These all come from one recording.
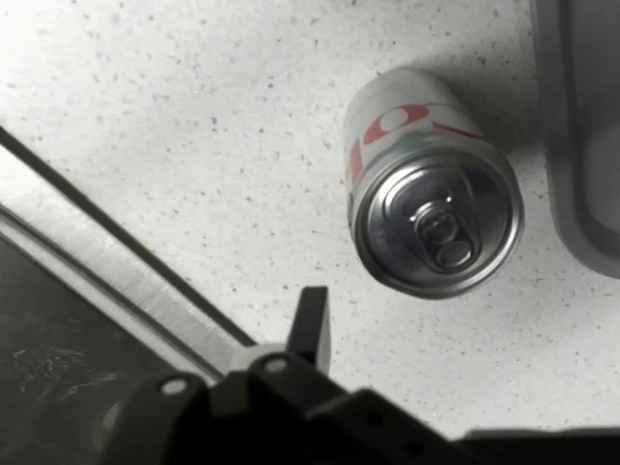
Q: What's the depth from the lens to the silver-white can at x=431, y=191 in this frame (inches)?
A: 6.5 inches
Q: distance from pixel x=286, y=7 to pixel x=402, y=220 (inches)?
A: 4.9 inches
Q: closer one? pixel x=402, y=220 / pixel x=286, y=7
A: pixel x=402, y=220
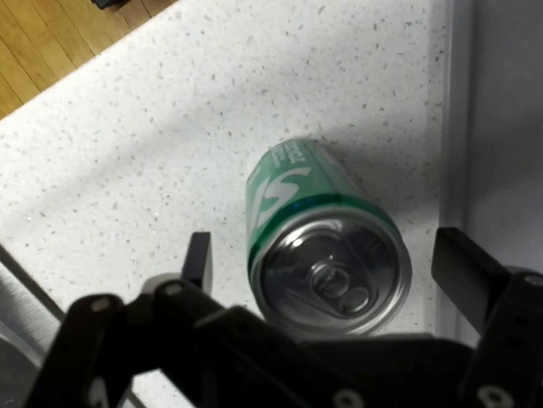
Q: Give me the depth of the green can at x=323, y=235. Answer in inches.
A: 5.4 inches
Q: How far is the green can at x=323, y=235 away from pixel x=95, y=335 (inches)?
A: 3.0 inches
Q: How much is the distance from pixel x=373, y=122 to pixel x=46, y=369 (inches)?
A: 7.8 inches
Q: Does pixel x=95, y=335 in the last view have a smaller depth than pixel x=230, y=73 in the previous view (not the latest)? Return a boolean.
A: true
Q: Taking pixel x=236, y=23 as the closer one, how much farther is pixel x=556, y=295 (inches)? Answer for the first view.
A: 2.1 inches
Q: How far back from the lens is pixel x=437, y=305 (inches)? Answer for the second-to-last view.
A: 12.2 inches
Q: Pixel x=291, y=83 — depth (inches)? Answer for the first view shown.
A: 10.3 inches
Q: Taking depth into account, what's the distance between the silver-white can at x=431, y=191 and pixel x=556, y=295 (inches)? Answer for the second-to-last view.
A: 7.1 inches
